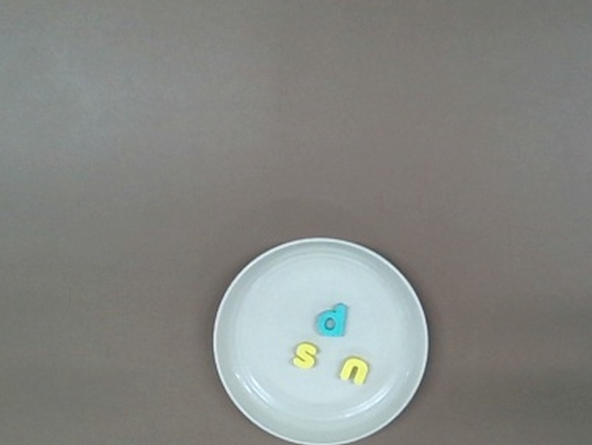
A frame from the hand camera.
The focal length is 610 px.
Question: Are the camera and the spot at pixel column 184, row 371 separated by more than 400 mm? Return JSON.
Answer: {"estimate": true}

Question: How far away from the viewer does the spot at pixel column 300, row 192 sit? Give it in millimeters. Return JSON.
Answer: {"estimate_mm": 569}

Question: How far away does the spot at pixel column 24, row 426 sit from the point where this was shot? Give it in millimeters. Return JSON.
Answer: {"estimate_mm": 617}

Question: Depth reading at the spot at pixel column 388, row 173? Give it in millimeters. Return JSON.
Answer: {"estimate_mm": 560}

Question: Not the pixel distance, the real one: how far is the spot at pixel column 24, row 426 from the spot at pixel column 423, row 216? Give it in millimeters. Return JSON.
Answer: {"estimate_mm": 451}

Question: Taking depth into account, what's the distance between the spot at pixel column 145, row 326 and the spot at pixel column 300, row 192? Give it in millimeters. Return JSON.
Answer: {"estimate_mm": 200}

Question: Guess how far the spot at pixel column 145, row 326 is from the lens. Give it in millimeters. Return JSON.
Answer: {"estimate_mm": 595}

